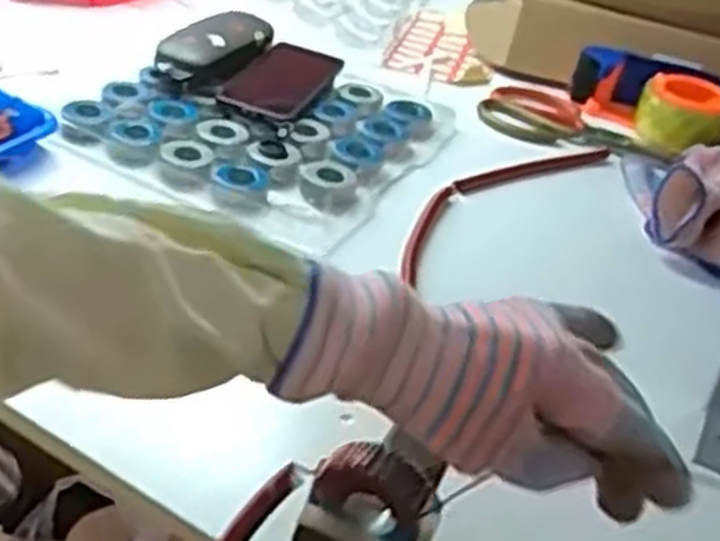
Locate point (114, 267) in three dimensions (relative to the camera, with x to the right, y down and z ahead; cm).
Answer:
(-8.7, -0.1, 33.2)

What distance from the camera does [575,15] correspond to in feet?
3.54

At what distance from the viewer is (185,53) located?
0.89 metres

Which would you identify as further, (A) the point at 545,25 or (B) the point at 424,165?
(A) the point at 545,25

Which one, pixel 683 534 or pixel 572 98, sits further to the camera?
pixel 572 98

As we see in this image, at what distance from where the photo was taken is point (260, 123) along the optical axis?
0.86 meters

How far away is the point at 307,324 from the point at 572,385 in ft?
0.33

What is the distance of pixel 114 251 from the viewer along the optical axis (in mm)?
332

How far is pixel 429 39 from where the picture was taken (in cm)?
116.1

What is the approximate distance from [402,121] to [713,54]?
0.34 metres

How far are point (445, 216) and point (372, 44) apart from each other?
336mm

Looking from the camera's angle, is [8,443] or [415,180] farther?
[8,443]

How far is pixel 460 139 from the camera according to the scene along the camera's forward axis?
36.88 inches

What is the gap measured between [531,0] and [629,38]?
0.11m

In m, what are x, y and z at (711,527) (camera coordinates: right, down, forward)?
(0.211, 0.156, 0.636)

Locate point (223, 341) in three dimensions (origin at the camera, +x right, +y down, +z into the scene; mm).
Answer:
(-51, 26, 354)

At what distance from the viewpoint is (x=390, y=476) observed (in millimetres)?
405

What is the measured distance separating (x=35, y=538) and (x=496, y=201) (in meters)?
0.59

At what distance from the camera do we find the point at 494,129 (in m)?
0.97

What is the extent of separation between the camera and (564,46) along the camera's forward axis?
1084 millimetres

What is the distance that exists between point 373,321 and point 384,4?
0.88 meters

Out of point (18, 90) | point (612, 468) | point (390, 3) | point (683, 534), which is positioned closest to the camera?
point (612, 468)

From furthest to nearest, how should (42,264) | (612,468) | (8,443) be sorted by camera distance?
(8,443) > (612,468) > (42,264)
